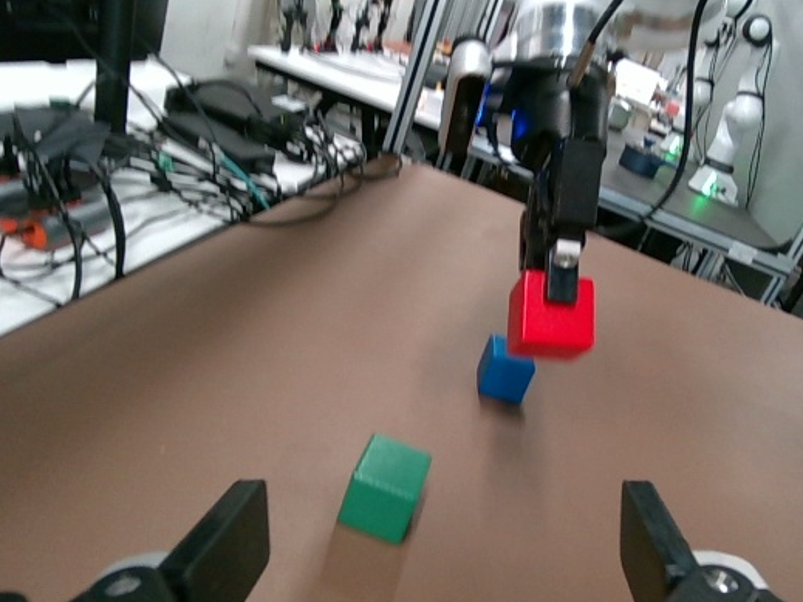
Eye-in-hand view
Prompt: How wide is the green cube @ (381, 499), for grasping purposes?
Response: 4.9 centimeters

Prompt: How far apart are the green cube @ (381, 499) and the red block @ (543, 328) in real space, point to point?
Response: 17.0 centimeters

Prompt: Which is closer to where the photo was taken from, the red block or the blue cube @ (505, 375)?
Response: The red block

Prompt: camera to the green cube @ (381, 499) distance pls
Response: 41.3 centimeters

